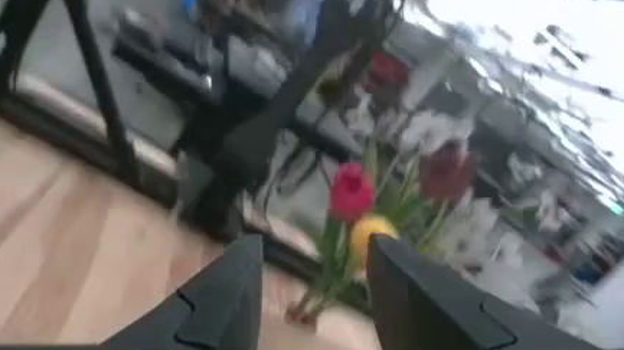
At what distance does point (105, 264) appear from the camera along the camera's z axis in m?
0.515

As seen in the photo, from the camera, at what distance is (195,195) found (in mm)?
718

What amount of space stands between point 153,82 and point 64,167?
22.18 inches

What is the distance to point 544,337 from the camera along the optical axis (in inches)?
2.54

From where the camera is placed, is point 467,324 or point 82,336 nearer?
point 467,324

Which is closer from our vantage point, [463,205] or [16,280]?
[463,205]

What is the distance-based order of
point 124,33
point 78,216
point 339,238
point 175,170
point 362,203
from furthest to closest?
1. point 124,33
2. point 175,170
3. point 78,216
4. point 339,238
5. point 362,203

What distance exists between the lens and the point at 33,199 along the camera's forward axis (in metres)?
0.524

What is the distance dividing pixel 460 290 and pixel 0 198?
1.814ft

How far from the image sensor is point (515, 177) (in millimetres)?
5100

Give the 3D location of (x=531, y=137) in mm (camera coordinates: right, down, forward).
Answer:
(2224, -385, 4980)

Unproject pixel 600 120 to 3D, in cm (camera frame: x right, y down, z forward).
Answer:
(277.0, -53.2, 474.8)

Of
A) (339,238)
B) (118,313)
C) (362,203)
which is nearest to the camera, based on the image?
(362,203)

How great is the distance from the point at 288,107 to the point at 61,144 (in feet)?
1.095

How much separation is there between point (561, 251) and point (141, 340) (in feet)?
18.224

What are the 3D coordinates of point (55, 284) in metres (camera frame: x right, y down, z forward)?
(-0.257, 0.110, 0.446)

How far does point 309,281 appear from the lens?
0.801 metres

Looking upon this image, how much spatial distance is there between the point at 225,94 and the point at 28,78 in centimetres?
52.6

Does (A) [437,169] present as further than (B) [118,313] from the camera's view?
No

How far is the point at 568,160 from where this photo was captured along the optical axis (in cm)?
489.2

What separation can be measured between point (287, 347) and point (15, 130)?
504mm

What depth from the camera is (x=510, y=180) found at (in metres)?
5.115

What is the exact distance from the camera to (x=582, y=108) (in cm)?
477.3
